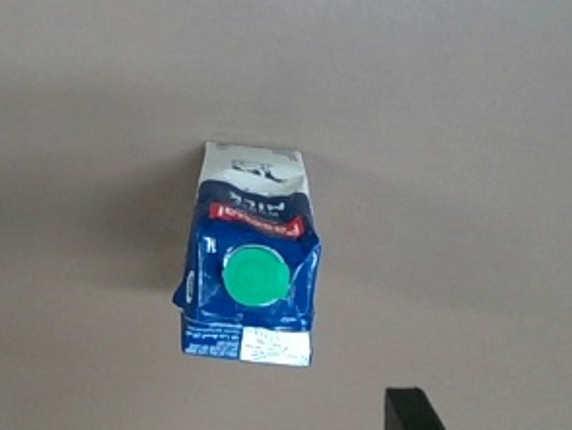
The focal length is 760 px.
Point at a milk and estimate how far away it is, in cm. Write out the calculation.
Position in the image: (251, 281)
Opposite edges: (190, 248), (318, 260)
Span in pixels = sqrt((318 - 190)^2 + (260 - 248)^2) = 129 px
Physical span ≈ 7.0 cm
Distance = focal length * physical span / span in pixels = 760 * 7.0 / 129 = 41.2 cm
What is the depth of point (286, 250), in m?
0.406
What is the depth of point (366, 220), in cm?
60.2
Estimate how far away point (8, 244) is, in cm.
60.8
